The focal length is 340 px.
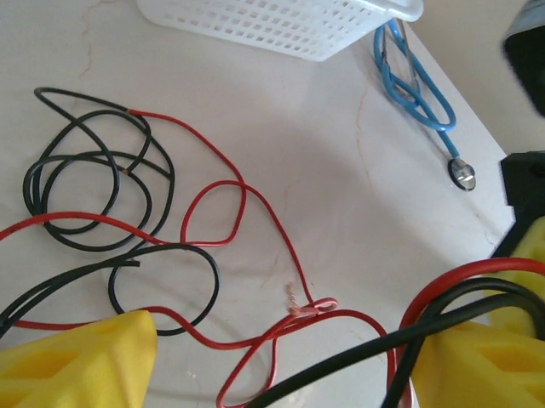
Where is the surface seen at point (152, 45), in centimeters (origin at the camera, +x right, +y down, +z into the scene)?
(-9.8, -12.9, 27.0)

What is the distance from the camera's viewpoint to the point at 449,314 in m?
0.075

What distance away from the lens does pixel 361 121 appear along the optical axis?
36.6cm

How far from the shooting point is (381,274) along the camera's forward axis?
0.292m

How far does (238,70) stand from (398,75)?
0.248 meters

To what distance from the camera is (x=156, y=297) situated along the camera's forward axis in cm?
19.9

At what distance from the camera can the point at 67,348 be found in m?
0.071

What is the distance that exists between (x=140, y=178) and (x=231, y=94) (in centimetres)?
11.5

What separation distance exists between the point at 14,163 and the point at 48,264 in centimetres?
6.3

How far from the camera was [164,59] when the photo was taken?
0.270 metres

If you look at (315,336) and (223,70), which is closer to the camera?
(315,336)

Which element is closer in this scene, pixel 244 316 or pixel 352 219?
pixel 244 316

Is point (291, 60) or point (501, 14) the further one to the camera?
point (501, 14)

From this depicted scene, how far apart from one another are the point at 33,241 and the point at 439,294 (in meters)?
0.197

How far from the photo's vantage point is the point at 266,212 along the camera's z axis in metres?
0.260

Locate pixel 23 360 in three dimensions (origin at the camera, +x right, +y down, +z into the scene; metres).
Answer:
(-0.050, 0.032, 0.067)

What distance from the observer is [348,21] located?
285 millimetres
